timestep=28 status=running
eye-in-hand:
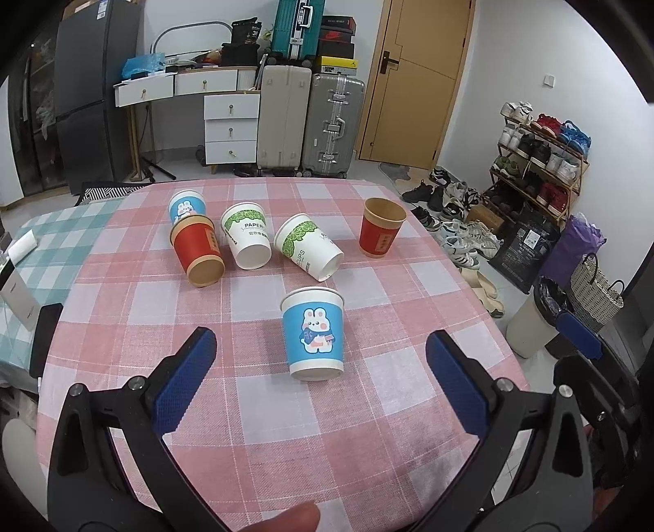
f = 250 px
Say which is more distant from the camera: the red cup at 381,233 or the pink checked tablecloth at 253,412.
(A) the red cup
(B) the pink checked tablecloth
A
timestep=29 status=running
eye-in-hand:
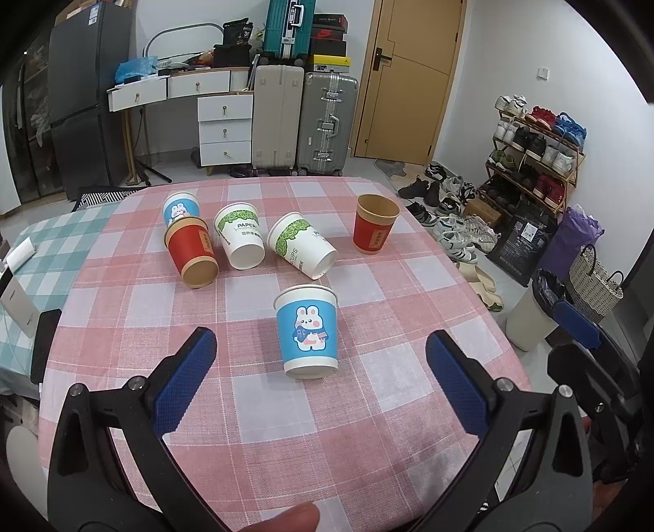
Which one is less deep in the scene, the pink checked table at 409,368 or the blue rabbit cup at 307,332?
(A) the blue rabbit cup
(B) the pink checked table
A
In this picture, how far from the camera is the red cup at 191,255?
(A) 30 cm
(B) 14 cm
A
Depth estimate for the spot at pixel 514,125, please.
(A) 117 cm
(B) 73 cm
A
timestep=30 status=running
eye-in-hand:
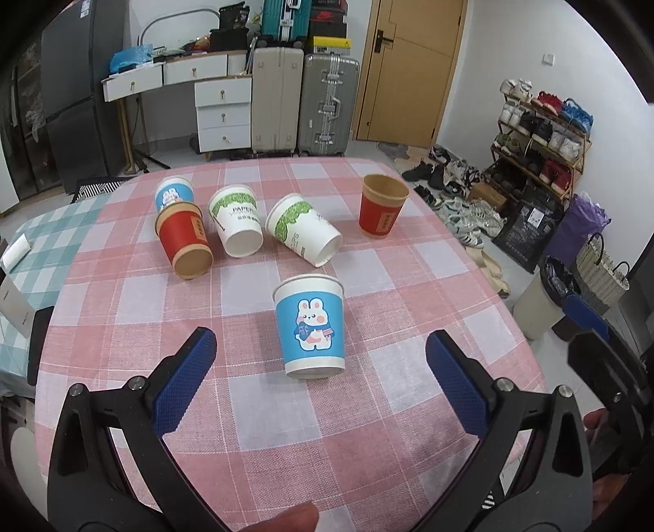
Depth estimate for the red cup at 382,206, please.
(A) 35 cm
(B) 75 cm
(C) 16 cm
A
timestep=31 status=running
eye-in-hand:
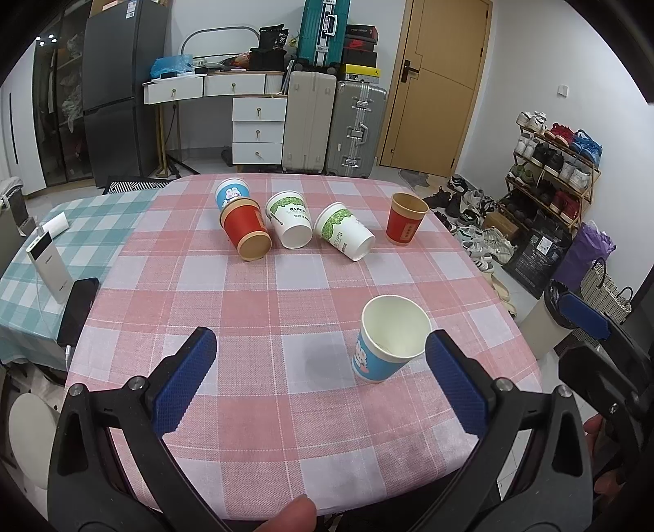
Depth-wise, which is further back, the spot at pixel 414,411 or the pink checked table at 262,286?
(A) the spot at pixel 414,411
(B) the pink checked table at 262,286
B
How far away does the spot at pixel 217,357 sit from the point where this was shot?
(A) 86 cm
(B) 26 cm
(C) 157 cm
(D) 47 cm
B
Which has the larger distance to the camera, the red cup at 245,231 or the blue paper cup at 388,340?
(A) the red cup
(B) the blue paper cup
A
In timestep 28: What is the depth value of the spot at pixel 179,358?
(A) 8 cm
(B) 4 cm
A
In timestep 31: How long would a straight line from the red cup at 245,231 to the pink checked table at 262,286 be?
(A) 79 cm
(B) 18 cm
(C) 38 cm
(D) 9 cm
D
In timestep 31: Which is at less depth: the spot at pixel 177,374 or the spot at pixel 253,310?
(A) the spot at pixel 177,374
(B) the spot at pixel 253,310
A
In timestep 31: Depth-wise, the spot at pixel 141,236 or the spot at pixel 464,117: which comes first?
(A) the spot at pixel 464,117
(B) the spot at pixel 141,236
B
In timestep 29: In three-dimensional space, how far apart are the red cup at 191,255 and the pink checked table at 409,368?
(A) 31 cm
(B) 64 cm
A
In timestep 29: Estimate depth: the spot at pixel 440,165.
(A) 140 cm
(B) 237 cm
B
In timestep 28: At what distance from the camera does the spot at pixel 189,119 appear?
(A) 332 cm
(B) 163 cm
B
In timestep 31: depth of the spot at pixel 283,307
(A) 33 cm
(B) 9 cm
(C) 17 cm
A
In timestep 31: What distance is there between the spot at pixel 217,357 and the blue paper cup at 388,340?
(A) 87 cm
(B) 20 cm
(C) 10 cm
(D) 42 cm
B
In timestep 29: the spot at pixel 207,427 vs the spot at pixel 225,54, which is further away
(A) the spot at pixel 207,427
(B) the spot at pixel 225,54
B
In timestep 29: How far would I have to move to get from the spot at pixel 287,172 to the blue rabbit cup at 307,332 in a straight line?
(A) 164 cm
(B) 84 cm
A
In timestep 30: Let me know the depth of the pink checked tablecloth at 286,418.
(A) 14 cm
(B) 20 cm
B
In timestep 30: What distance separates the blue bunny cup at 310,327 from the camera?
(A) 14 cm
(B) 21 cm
B
